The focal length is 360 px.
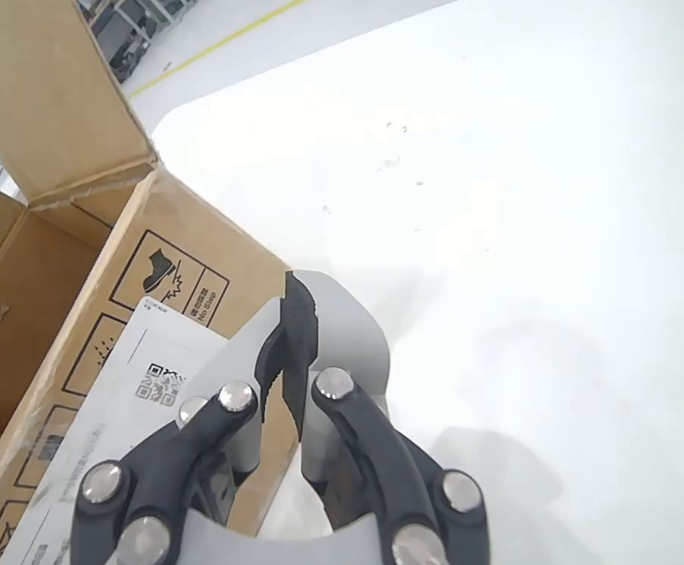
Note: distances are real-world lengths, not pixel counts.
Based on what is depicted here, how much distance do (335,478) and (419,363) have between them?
0.132 meters

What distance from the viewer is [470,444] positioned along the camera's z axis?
176 millimetres

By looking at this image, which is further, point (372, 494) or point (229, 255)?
point (229, 255)

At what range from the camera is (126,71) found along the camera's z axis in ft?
14.094

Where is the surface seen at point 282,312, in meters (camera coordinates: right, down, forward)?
(-0.019, 0.009, 0.110)

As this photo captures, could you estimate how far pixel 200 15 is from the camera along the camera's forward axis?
367.3cm

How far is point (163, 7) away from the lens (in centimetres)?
405.8

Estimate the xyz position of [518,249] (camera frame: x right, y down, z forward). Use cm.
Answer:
(9.7, -1.9, 21.7)

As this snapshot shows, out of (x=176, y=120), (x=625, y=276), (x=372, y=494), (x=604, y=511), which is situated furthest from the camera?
(x=176, y=120)

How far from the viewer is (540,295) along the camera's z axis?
0.649 ft

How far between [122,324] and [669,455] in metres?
0.217

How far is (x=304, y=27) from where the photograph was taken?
2099 millimetres

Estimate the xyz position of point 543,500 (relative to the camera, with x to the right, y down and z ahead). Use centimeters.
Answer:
(8.2, 8.9, 15.1)

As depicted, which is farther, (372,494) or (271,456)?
(271,456)

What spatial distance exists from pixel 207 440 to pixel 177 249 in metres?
0.102

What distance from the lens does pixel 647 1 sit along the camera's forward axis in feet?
0.827

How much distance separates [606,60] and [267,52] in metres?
2.434

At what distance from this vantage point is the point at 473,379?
19.1cm

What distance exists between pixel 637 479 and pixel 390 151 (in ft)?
0.860

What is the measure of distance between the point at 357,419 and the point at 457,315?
0.150 metres

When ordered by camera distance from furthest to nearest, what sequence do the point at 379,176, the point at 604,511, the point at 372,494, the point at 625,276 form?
1. the point at 379,176
2. the point at 625,276
3. the point at 604,511
4. the point at 372,494

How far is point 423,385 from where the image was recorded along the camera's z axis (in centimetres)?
20.1

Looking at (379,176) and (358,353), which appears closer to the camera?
(358,353)
